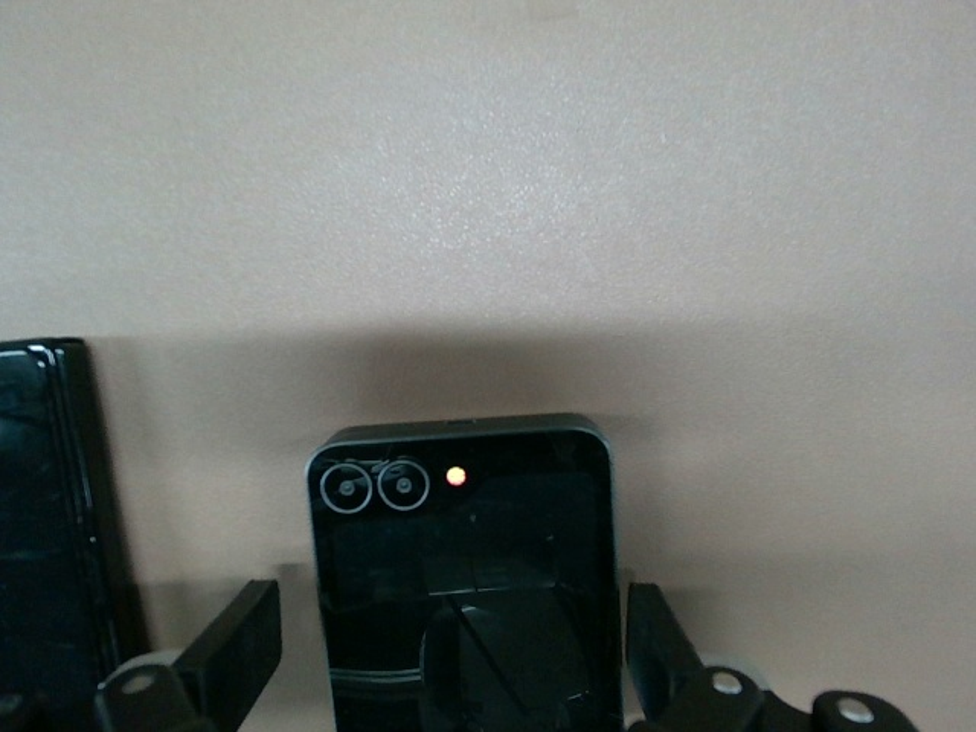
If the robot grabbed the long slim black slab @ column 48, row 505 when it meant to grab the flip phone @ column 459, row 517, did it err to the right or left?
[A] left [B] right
[A]
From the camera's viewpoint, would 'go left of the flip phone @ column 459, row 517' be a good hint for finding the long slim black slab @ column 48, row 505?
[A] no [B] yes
[B]
